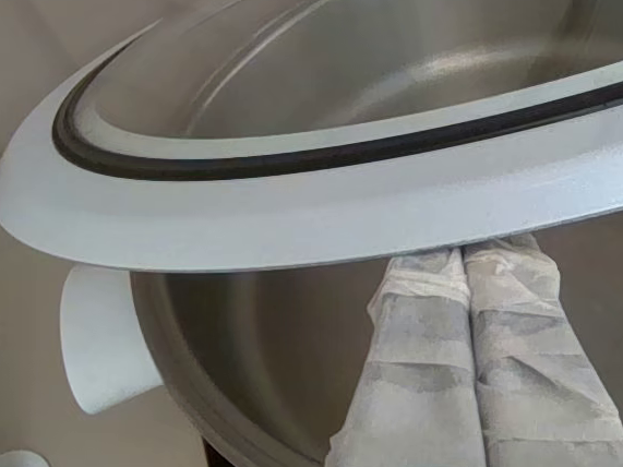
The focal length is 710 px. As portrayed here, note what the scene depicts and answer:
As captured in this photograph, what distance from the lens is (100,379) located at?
0.292 metres

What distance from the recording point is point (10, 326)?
18.01 inches

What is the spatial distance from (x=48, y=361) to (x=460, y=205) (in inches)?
14.49

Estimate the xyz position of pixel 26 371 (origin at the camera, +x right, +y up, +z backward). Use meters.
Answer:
(-0.164, -0.081, -0.431)

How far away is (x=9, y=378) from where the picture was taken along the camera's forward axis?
0.432m

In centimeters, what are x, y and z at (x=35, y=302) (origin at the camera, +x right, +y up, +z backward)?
(-16.9, -4.4, -46.3)

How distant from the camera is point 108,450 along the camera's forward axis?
38.2 centimetres

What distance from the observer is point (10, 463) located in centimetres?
39.2

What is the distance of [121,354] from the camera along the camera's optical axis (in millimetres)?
293

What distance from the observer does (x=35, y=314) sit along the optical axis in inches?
17.95

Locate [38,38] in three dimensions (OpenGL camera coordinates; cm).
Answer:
(-16.8, 12.1, -47.1)

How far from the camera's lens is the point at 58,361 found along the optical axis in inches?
16.87

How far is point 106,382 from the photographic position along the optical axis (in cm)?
29.3
